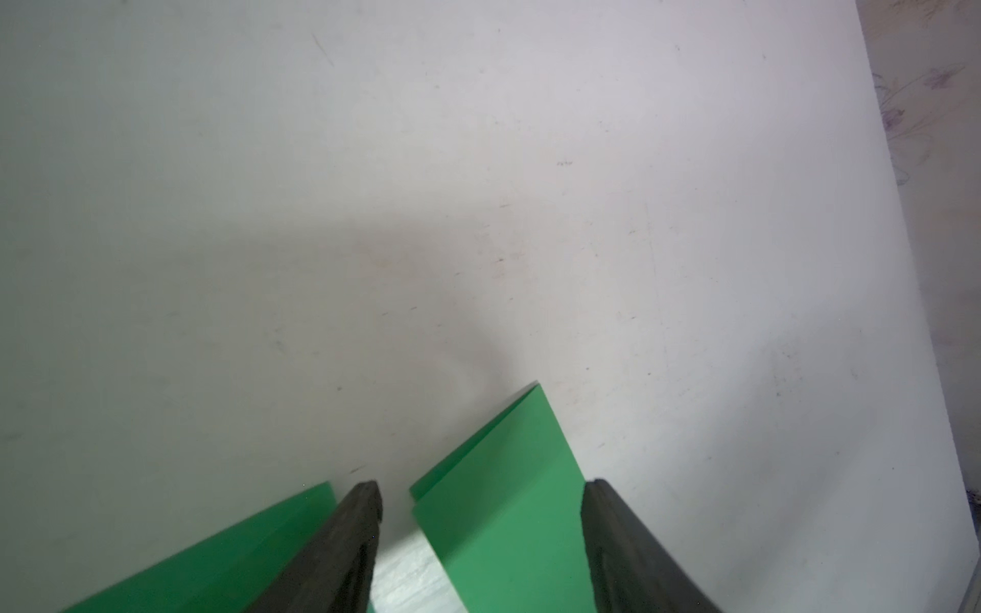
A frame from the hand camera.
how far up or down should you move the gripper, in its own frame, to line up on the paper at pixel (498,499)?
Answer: Down by 2.7 centimeters
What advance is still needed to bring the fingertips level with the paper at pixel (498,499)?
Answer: 1.8 centimeters
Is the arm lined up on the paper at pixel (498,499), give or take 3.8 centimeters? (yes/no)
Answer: Yes
